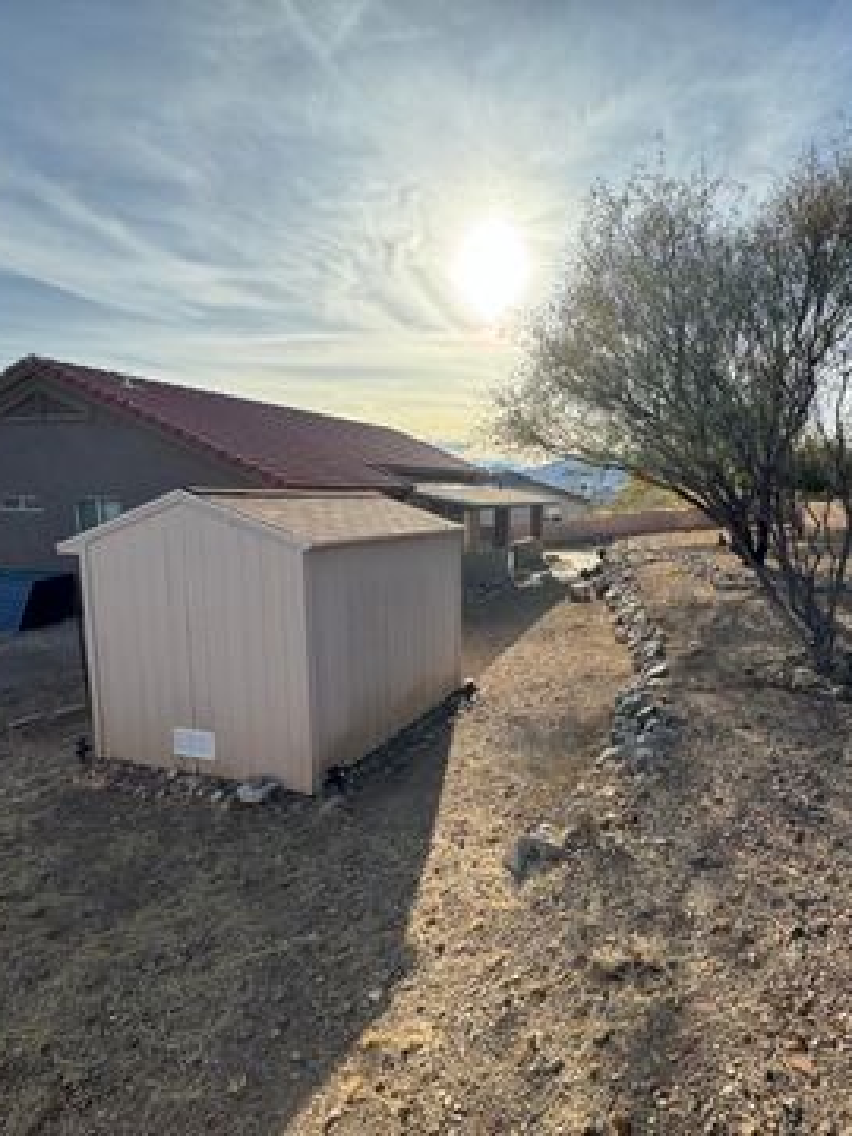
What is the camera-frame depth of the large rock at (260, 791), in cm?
544.1
